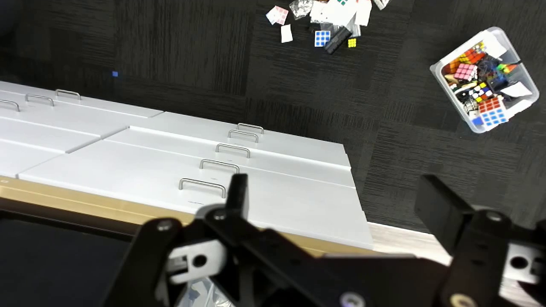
**Question:** How far away does the spot at (159,204) sit from the point where this was shot? No need to be exact.
**Answer:** About 670 millimeters.

**Question:** Please verify whether the lens is less than 420 millimeters from the spot at (191,145).
**Answer:** No

**Question:** From the spot at (159,204), how far is the spot at (410,70)? No need to be exact.
**Answer:** About 1136 millimeters, straight-line.

**Question:** Depth-wise, which is further back, the spot at (4,289) or the spot at (366,266)?
**Answer:** It's the spot at (4,289).

**Question:** How much distance separates the camera from the spot at (114,151)? No need to be exact.
**Answer:** It's 898 millimeters away.

**Question:** What is the depth value of the spot at (410,70)? No need to be exact.
**Answer:** Depth: 1312 millimeters.

**Question:** So how far away from us is the spot at (397,207) in this picture? No need to be exact.
**Answer:** Roughly 1513 millimeters.

